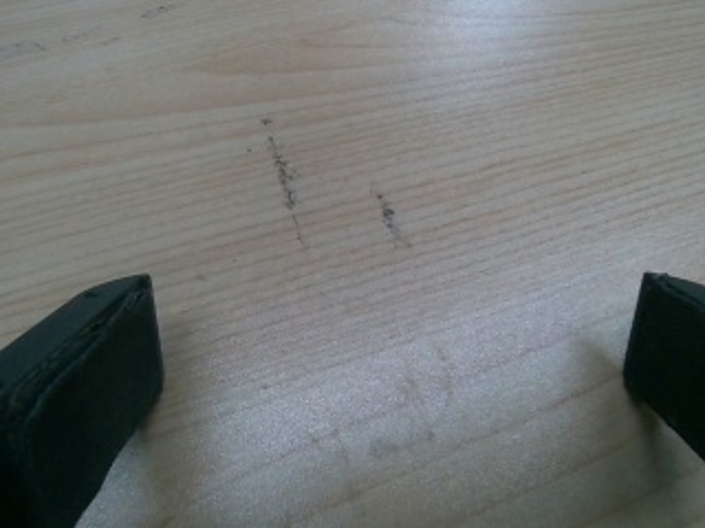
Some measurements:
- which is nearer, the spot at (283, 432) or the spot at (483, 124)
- The spot at (283, 432).
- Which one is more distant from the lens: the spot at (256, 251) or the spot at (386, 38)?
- The spot at (386, 38).
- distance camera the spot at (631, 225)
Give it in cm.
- Approximately 11.4 cm.
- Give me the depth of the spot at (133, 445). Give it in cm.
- Approximately 9.1 cm.
